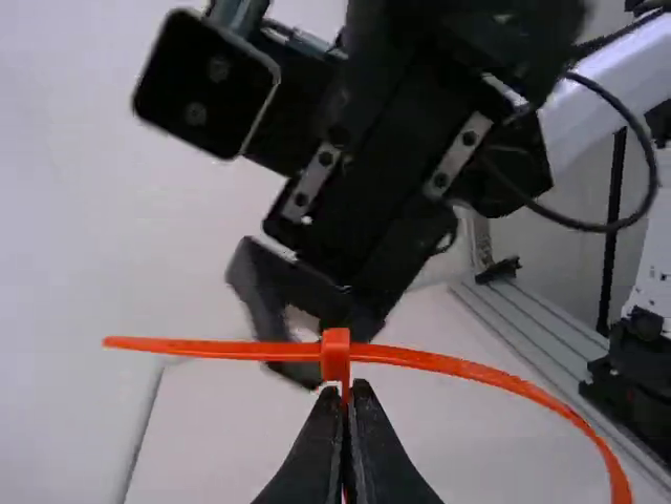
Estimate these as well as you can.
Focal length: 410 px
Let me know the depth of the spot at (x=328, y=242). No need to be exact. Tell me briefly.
About 0.17 metres from the camera.

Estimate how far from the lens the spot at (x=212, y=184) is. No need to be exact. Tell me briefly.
Close to 0.81 metres.

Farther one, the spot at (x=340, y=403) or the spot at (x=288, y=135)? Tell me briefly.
It would be the spot at (x=288, y=135).

